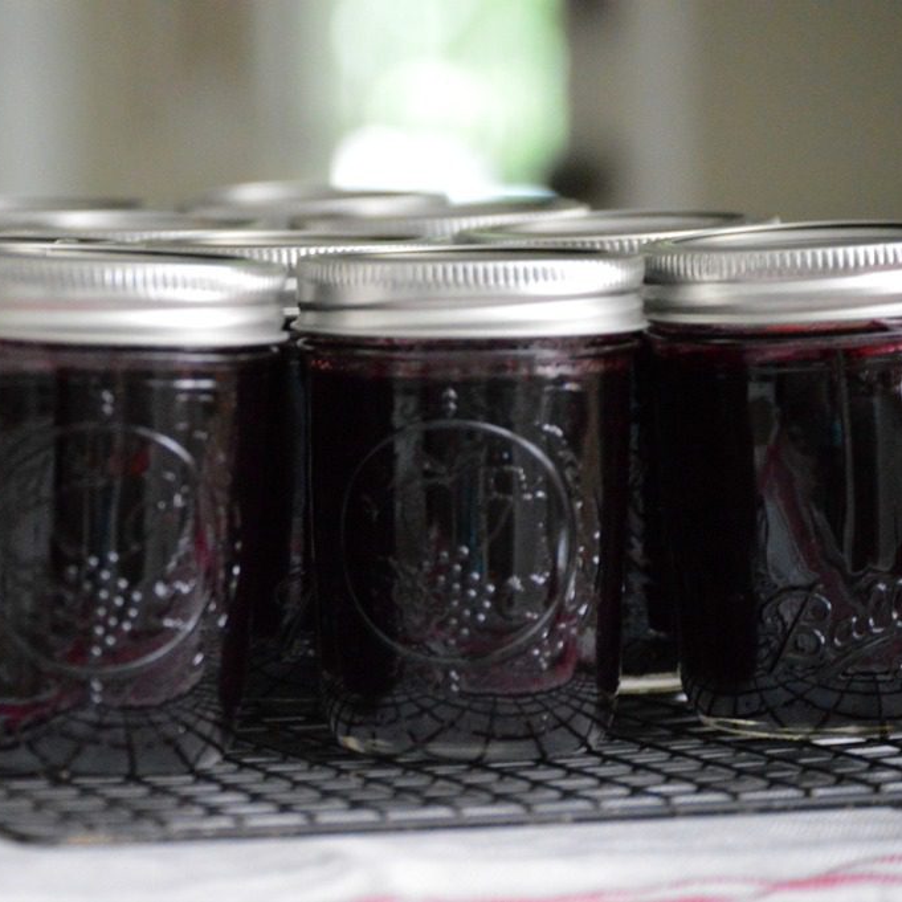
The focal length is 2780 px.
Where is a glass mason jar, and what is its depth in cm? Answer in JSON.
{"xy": [102, 502], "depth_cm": 54.7}
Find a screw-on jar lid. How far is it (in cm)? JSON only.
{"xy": [106, 297], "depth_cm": 54.5}
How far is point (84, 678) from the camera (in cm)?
55.0
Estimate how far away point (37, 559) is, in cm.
55.0
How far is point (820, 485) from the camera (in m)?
0.58
